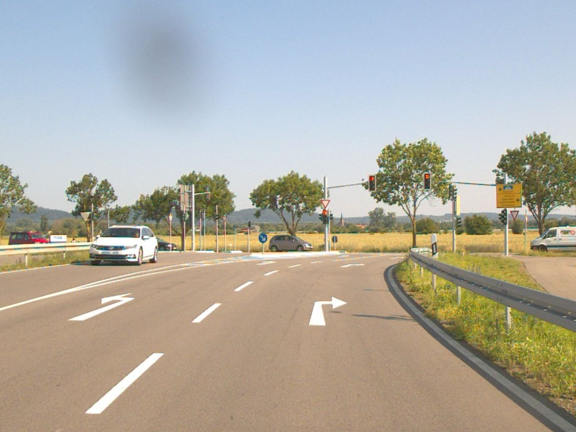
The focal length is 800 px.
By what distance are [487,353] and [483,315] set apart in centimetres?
250

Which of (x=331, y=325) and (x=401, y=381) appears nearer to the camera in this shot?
(x=401, y=381)

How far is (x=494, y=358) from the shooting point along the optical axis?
9.28 meters

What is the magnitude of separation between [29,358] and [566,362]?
5.79 metres

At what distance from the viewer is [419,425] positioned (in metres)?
6.13

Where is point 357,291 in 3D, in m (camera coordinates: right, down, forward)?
(1.66, 1.70, 18.94)

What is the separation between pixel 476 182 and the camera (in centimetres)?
6265

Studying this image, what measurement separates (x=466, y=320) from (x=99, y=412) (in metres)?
6.98

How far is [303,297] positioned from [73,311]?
507 centimetres

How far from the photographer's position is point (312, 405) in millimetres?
6758

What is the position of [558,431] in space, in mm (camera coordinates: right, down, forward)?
(2036, 1546, 5958)

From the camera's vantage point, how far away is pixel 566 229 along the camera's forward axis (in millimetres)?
70891

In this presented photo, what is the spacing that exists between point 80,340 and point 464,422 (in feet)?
19.2

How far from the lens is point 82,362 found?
8.65 m

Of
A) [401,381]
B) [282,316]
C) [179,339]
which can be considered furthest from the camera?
[282,316]

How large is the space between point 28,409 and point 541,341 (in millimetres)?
6121

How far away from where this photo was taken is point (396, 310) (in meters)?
14.4

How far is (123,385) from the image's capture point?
7.53 metres

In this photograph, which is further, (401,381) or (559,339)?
(559,339)

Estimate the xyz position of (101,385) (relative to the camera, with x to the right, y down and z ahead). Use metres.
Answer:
(-1.75, 1.51, 7.52)

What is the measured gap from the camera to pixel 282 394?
7143 mm

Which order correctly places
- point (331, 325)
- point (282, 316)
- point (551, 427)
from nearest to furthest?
point (551, 427) → point (331, 325) → point (282, 316)

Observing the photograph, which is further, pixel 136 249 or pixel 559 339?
pixel 136 249
